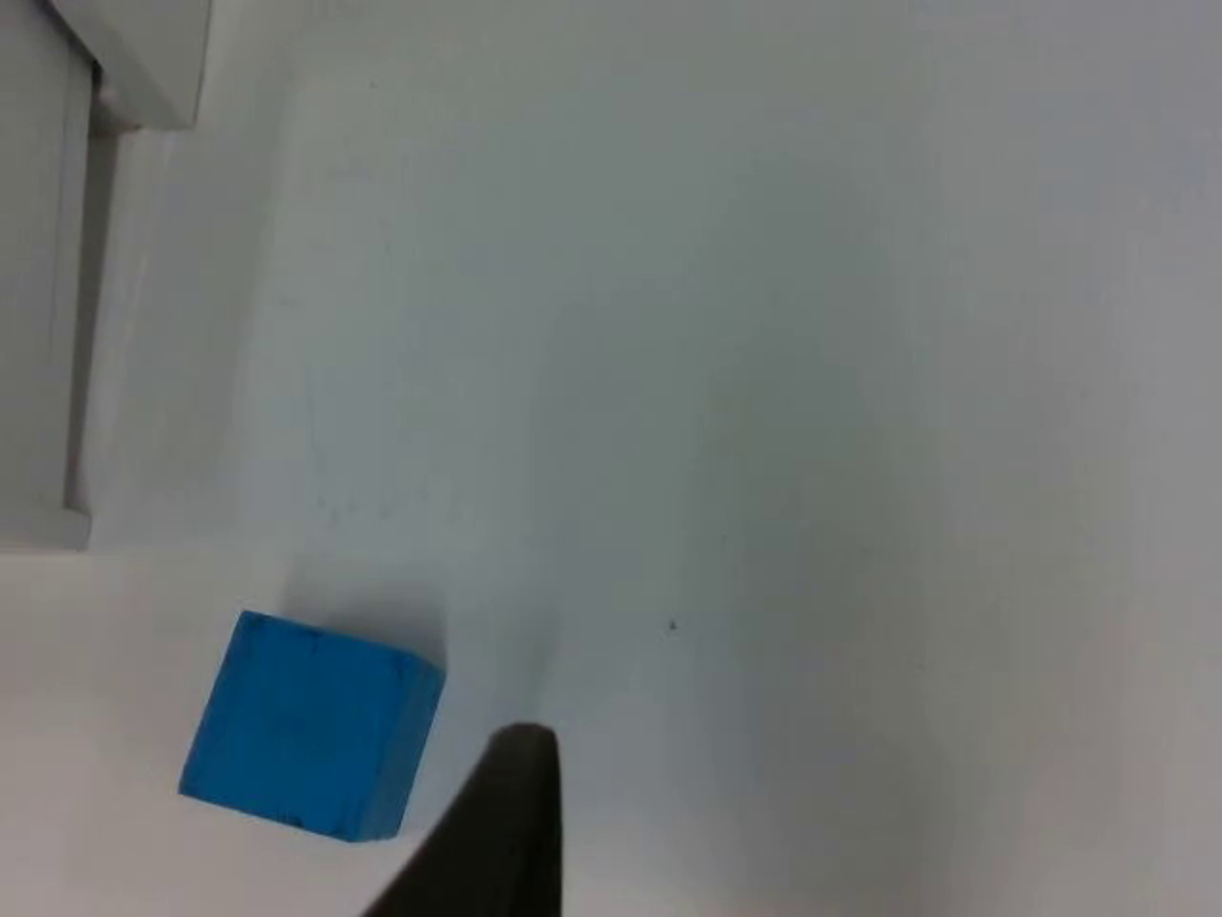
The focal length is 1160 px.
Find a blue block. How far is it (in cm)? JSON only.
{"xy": [316, 725], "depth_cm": 29.8}
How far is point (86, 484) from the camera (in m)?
0.37
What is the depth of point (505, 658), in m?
0.35
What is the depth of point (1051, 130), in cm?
38.7
